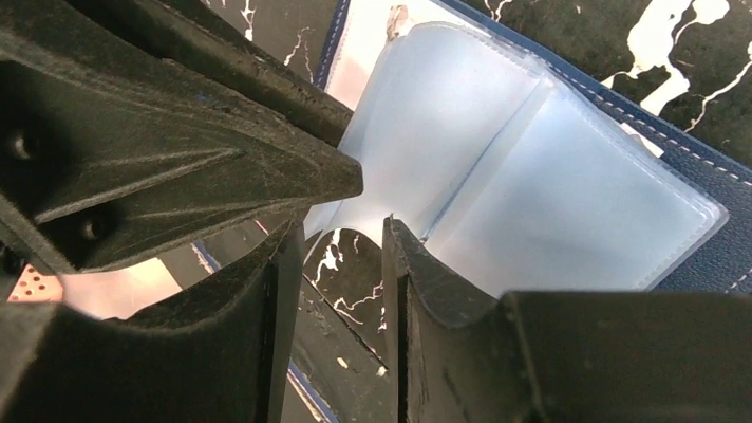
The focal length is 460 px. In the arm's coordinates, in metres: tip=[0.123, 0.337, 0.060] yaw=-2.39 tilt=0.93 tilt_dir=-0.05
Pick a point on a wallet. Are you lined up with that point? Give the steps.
Wallet: pixel (555, 190)
Spot straight below the gripper: (423, 196)
Error right in the picture: about 0.058 m
Error up in the picture: about 0.020 m
Picture right, in the arm's axes = (cos(yaw), sin(yaw)) = (cos(-2.39), sin(-2.39)) = (-0.731, -0.683)
Picture up, in the arm's axes = (-sin(yaw), cos(yaw)) = (0.683, -0.731)
Move = error right * picture right + error up * picture up = 0.058 * (-0.731, -0.683) + 0.020 * (0.683, -0.731) = (-0.029, -0.054) m
New position = tip + move = (0.123, 0.337) + (-0.029, -0.054) = (0.094, 0.283) m
Length of the move = sqrt((-0.029)^2 + (-0.054)^2) = 0.061 m
Lined up (within 0.02 m)? 0.061 >= 0.02, so no
